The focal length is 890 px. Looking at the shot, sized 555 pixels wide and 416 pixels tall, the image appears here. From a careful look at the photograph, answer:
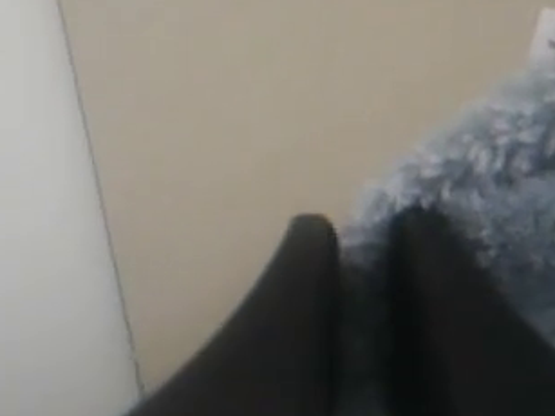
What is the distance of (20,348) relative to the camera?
58.7cm

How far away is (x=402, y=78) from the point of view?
0.47 m

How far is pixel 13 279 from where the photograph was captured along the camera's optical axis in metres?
0.60

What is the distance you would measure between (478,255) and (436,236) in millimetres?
17

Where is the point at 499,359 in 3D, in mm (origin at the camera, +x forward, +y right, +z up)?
(81, 20, -13)

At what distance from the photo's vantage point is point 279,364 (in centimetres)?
8.0

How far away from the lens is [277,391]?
7.6 centimetres

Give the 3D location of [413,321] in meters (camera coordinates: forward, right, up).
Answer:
(0.093, 0.014, -0.012)

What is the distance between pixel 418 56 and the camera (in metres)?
0.47

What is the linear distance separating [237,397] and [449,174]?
58mm

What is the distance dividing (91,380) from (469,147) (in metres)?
0.52

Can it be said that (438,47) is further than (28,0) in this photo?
No

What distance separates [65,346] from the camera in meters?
0.61

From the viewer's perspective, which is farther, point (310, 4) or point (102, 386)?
point (102, 386)

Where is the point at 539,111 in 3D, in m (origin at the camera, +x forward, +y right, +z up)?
(0.119, 0.036, 0.013)

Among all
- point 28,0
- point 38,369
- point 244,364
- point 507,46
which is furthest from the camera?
point 28,0

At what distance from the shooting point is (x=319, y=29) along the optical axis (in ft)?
1.68

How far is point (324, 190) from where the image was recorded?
1.684 feet

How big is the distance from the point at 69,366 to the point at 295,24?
0.26m

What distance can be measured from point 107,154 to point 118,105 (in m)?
0.04

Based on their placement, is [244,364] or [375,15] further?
[375,15]

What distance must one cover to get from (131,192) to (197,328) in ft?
0.36

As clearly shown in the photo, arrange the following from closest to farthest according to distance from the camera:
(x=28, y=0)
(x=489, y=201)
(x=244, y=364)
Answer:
(x=244, y=364) → (x=489, y=201) → (x=28, y=0)
